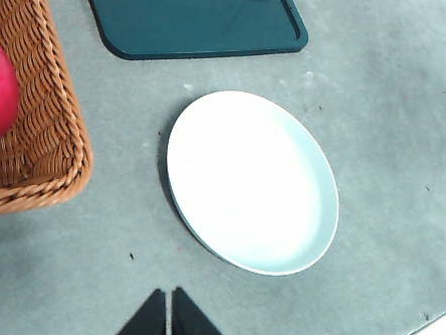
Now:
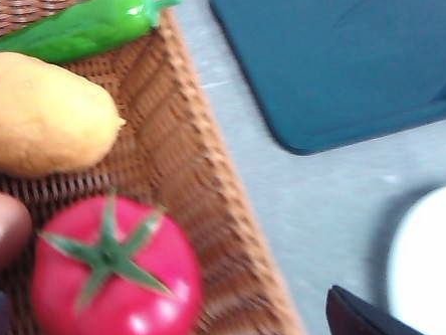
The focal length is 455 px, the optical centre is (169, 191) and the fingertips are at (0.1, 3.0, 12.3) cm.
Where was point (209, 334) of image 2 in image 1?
[30, 149]
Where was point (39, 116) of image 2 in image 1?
out of view
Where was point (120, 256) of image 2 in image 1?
out of view
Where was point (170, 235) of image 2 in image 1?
out of view
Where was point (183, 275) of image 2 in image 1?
[3, 78]
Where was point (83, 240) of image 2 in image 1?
out of view
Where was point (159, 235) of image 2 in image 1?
out of view
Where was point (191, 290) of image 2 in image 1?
[8, 87]
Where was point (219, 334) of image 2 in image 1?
[36, 148]
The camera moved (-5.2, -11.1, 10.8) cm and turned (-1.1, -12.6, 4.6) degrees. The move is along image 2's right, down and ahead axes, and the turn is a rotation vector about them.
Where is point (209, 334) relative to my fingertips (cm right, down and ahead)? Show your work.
In image 1: (30, 149)
Lens distortion: small
Corrected for the turn = (30, 149) rotated by (1.1, 12.6, -4.6) degrees = (131, 149)
Parallax in y = 149 − 334 = -185 px
Pixels from centre = 149 − 191 = -42 px
Depth = (focal length × move down − pixels from centre × move ahead) ÷ parallax = (455 × (-11.1) − (-42) × 10.8) ÷ (-185) = (-5050.5 − (-453.6)) ÷ (-185) = -4596.9 ÷ (-185) = 24.8 cm
Right of the camera = (x − centre x) × depth ÷ focal length = (209 − 169) × 24.8 ÷ 455 = 2.2 cm
Down from the camera = (y − centre y) × depth ÷ focal length = (334 − 191) × 24.8 ÷ 455 = 7.8 cm
From the fingertips = (right, down, depth) − fingertips = (2.2, 7.8, 24.8) − (0.1, 3.0, 12.3) = (2.1, 4.8, 12.5) cm
Between the fingers? no
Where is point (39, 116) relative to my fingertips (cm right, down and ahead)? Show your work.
In image 1: out of view, so can't triangulate
Estimated depth ≈ 23.3 cm
Right of the camera = (x − centre x) × depth ÷ focal length = (39 − 169) × 23.3 ÷ 455 = -6.7 cm
Down from the camera = (y − centre y) × depth ÷ focal length = (116 − 191) × 23.3 ÷ 455 = -3.8 cm
From the fingertips = (right, down, depth) − fingertips = (-6.7, -3.8, 23.3) − (0.1, 3.0, 12.3) = (-6.8, -6.8, 11.0) cm
Between the fingers? no
